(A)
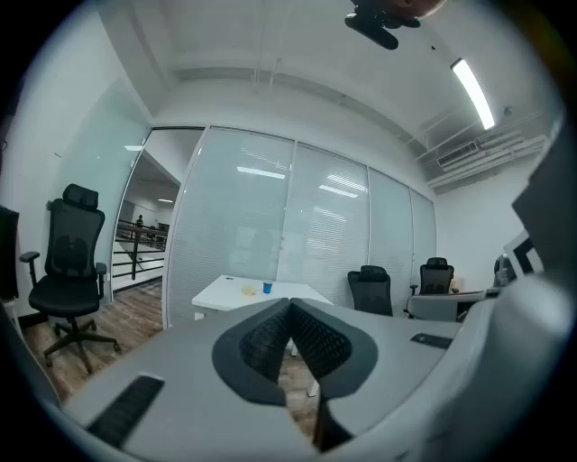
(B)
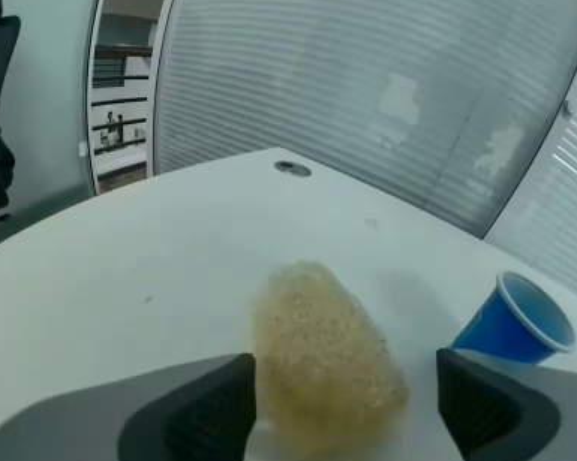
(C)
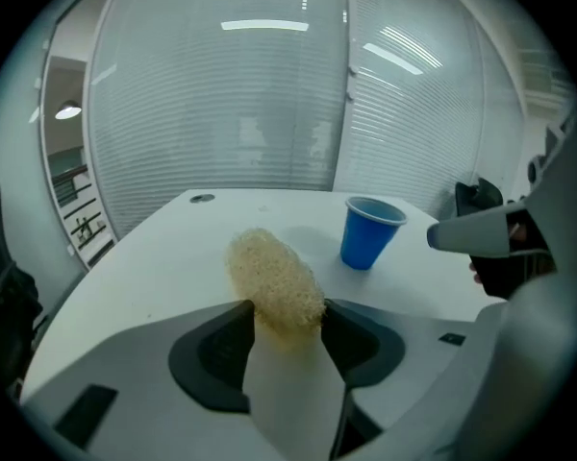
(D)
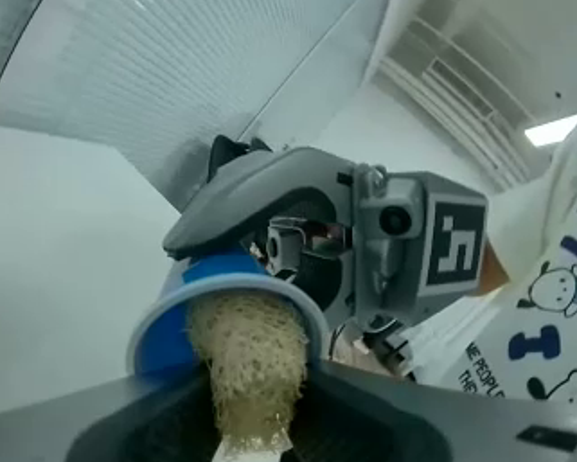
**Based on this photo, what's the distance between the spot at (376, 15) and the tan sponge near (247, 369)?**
roughly 7.3 feet

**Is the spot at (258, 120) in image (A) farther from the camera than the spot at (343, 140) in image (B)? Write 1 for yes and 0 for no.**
1

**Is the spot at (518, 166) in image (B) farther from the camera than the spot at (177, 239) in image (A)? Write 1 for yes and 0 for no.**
0

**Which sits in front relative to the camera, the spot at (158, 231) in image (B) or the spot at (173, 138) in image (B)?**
the spot at (158, 231) in image (B)

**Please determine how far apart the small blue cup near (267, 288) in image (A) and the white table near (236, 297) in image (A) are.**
roughly 0.7 feet

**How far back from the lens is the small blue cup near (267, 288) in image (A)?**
roughly 2.7 feet

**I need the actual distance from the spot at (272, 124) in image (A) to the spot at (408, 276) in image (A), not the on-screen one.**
roughly 9.6 feet

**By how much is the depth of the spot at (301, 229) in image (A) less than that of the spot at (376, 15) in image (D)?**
0.7 feet

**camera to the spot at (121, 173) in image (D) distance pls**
roughly 1.5 feet

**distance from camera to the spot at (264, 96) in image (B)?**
roughly 1.7 feet

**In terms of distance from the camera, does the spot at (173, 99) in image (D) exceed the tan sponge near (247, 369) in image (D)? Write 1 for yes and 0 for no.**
1

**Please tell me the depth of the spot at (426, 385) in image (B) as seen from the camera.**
roughly 0.4 feet

